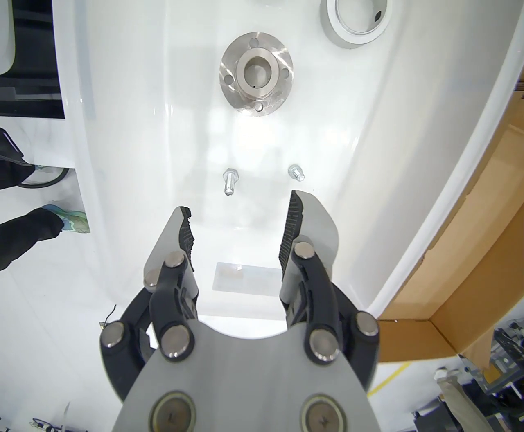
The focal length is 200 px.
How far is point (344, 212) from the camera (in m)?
0.214
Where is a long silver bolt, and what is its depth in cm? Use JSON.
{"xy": [230, 176], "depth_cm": 18.4}
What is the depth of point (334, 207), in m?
0.211
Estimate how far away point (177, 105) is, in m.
0.160
